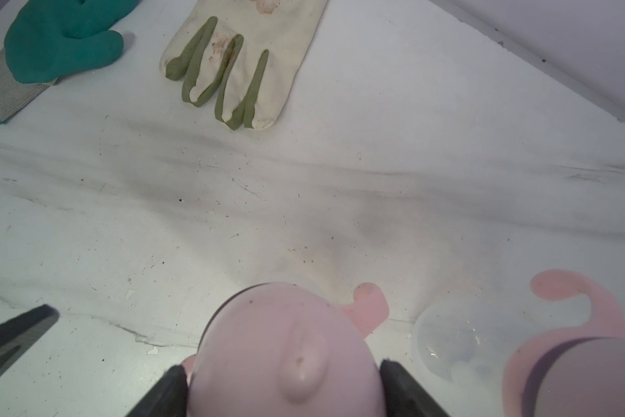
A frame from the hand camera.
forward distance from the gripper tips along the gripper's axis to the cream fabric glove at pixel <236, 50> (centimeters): 27
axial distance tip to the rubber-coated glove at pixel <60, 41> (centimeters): 28
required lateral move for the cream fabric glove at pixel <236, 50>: left
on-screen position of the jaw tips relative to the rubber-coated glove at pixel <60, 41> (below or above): below
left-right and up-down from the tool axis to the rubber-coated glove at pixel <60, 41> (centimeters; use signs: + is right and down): [-24, -12]
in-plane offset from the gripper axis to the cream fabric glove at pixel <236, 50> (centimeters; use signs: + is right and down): [-5, -11]
